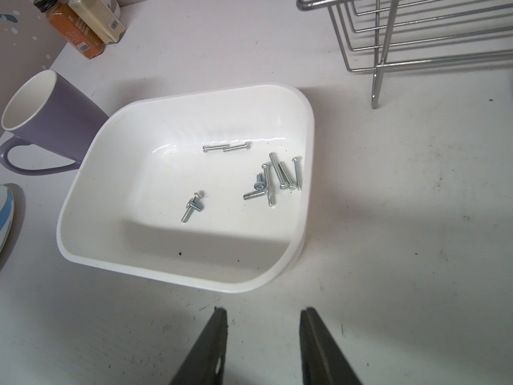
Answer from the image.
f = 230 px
The storage box at pixel x=309, y=125 less wide than 0.4 m? Yes or no?
yes
please estimate depth for the storage box at pixel x=309, y=125
Give it in meters.
about 0.172 m
